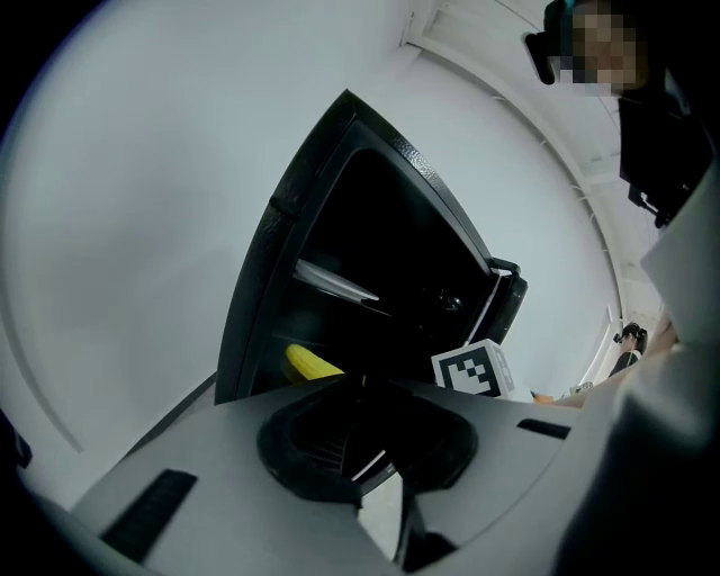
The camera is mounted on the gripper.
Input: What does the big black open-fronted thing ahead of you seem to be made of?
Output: Probably plastic
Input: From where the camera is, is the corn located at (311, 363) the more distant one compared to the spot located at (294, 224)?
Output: yes
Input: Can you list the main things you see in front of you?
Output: Black open compartment, corn, patterned marker block, person
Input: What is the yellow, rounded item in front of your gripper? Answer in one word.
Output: Corn
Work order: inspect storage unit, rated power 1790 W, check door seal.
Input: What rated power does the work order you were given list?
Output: 1790 W
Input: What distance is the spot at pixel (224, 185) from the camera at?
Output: 36.7cm
